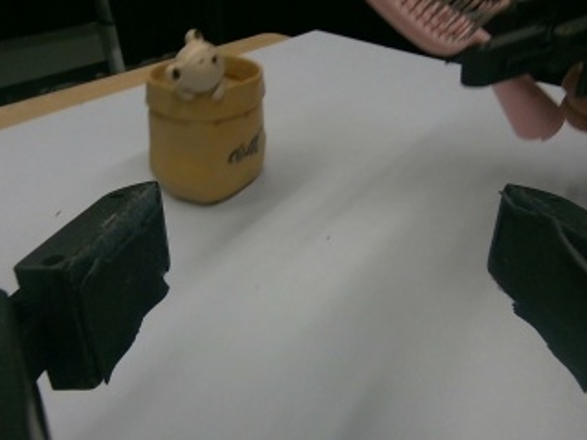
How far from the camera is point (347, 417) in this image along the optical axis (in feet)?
0.537

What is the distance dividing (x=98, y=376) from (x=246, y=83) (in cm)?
20.8

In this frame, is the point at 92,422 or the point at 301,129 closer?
the point at 92,422

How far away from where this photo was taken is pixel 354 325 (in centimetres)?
20.0

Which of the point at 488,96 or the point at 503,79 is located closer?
the point at 503,79

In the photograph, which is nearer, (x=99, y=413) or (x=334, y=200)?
(x=99, y=413)

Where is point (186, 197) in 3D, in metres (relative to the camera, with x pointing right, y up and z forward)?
(-0.071, 0.015, 0.266)

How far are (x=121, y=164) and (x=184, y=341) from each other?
6.97 inches

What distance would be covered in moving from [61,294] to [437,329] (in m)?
0.180

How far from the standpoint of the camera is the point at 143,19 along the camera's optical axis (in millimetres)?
2131

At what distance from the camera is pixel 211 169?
25.3 centimetres

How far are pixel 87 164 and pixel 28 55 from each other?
1.535 meters

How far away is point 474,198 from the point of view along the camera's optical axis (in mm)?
291

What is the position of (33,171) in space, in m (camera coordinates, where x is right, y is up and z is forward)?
(-0.193, 0.036, 0.296)

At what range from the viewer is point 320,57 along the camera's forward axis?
0.544 meters

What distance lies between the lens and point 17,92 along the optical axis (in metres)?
1.498

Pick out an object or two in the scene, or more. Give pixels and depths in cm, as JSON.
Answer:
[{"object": "small yellow pot", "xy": [206, 138], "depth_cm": 24.2}]

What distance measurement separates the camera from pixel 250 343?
7.45 inches
